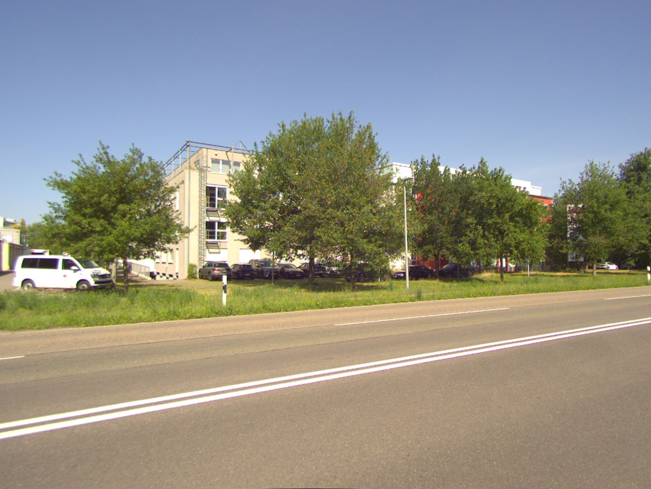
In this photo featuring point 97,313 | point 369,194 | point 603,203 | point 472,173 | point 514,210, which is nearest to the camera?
point 97,313

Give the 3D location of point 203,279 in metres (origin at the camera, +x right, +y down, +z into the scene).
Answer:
(-10.27, 2.81, 33.38)

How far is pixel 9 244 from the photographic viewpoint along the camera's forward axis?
61872 mm

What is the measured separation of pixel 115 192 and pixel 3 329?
30.1ft

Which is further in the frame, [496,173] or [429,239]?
[429,239]

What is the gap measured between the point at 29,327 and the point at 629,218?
57.4 m

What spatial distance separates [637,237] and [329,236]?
34.5 m

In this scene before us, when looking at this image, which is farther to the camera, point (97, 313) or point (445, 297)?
point (445, 297)

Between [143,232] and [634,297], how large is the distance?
60.2ft

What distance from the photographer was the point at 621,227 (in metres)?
39.8

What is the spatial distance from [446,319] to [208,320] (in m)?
5.59

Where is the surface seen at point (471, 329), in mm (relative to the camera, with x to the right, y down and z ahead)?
(2866, 1591, 7937)

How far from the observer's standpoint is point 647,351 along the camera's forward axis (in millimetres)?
6153

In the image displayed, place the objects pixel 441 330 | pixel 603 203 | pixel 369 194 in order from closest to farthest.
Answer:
pixel 441 330
pixel 369 194
pixel 603 203

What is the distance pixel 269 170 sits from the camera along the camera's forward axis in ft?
84.5

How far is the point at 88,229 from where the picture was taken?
55.5 feet

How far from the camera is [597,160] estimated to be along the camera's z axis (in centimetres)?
4155

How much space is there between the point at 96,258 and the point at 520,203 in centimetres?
2776

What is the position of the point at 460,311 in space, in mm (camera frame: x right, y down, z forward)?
(3522, 1681, 10584)

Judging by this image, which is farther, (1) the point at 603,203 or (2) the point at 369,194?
(1) the point at 603,203

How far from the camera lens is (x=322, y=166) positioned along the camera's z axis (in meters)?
23.0

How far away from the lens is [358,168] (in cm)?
2295

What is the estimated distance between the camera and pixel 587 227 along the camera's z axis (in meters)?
38.9
